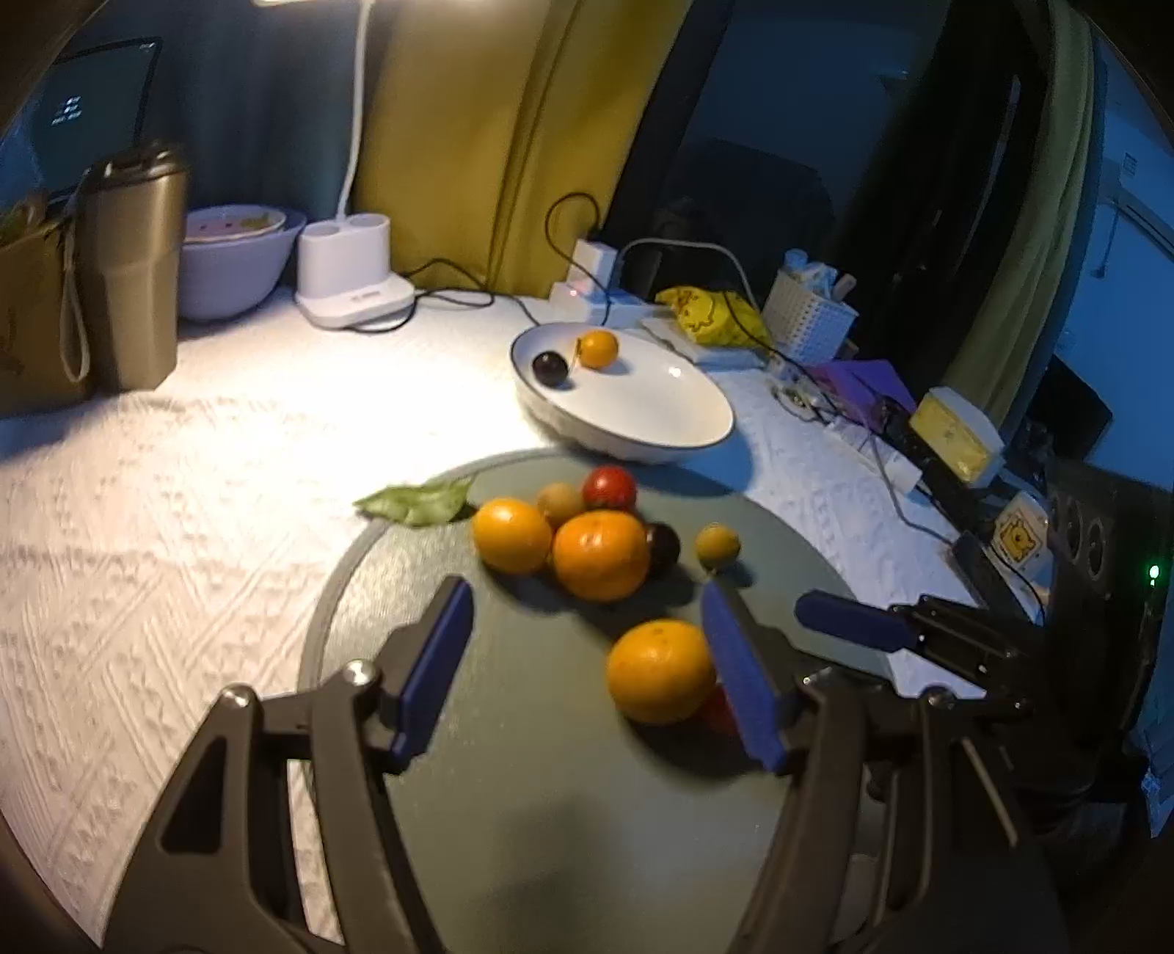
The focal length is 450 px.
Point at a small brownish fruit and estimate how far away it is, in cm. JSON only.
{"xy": [716, 544], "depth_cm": 23.0}
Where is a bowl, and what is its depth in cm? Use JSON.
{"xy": [227, 257], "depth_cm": 22.4}
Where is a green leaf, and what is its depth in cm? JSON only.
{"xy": [417, 503], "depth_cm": 21.2}
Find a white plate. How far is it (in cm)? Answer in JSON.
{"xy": [660, 425], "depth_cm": 33.7}
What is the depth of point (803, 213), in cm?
66.0
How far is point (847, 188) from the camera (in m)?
0.66
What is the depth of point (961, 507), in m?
0.38
